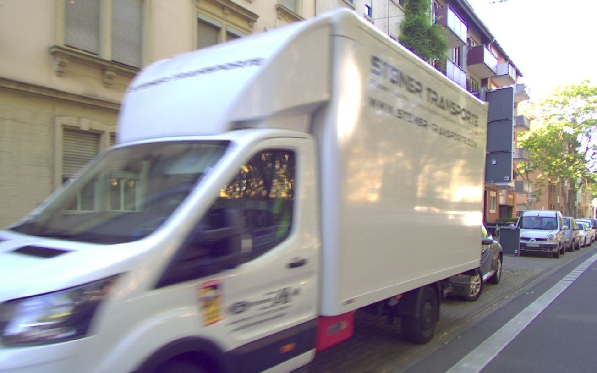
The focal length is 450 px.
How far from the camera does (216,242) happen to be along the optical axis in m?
2.71

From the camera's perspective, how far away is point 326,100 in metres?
3.72

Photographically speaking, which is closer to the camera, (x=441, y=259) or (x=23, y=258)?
(x=23, y=258)

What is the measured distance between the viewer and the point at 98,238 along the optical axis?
2558mm

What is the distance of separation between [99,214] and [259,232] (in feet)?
3.99

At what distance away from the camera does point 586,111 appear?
5629cm

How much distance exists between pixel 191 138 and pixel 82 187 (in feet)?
3.49

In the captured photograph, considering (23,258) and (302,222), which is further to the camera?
(302,222)

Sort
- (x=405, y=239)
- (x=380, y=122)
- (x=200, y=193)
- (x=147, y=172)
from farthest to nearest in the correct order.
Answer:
(x=405, y=239), (x=380, y=122), (x=147, y=172), (x=200, y=193)

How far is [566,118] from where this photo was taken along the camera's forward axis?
54559mm

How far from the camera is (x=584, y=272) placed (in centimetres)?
1263

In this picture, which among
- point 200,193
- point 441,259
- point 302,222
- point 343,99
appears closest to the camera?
point 200,193

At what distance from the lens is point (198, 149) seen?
289cm

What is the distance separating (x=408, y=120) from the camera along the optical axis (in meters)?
4.72

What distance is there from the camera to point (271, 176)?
3.49 meters

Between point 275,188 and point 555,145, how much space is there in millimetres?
56325

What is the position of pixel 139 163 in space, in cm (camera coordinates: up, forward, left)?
(16, 313, 112)

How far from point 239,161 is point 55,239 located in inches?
48.6

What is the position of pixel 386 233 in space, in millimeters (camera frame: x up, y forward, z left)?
(-430, 4367, -822)

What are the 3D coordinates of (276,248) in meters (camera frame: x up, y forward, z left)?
(-0.42, 3.16, 0.16)

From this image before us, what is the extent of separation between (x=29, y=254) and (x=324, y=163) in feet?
7.37

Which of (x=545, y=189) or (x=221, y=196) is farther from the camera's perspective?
(x=545, y=189)

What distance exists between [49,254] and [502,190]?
41518 millimetres
